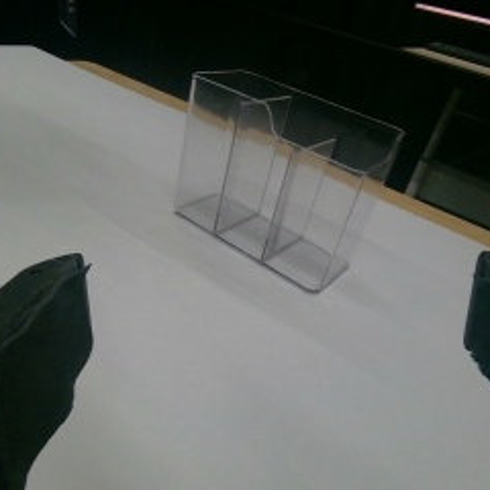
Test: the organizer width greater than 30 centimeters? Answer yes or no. no
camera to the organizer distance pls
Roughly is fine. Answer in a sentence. The camera depth at the organizer is 25 centimeters.
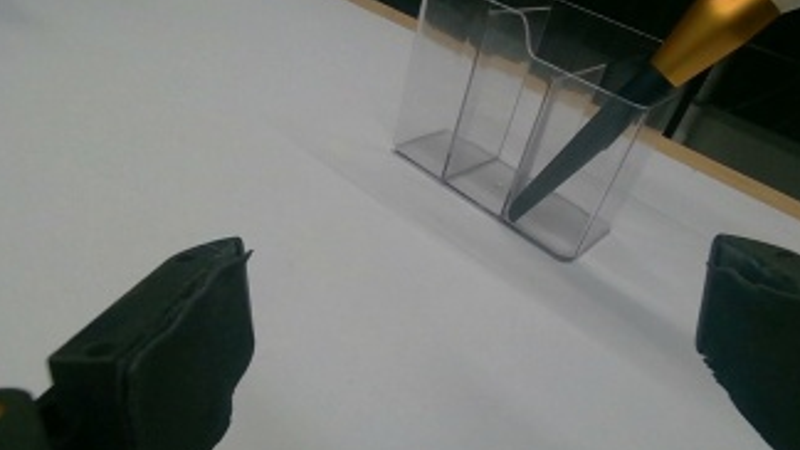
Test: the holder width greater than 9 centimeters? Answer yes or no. yes
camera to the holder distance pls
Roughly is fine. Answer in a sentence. The camera depth at the holder is 24 centimeters.
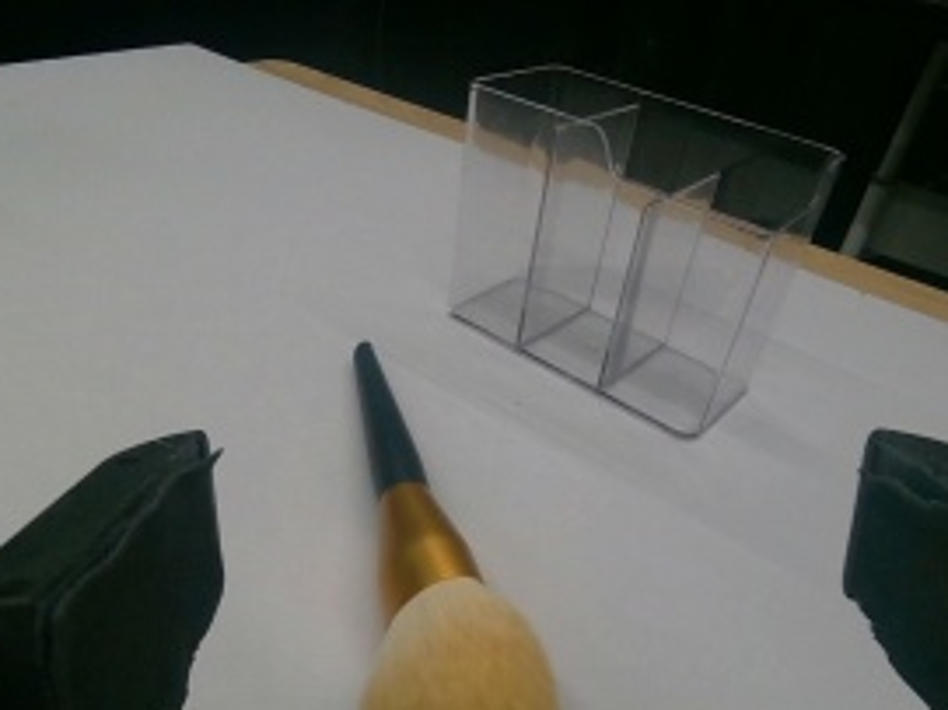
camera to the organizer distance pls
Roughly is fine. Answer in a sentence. The camera depth at the organizer is 26 centimeters.
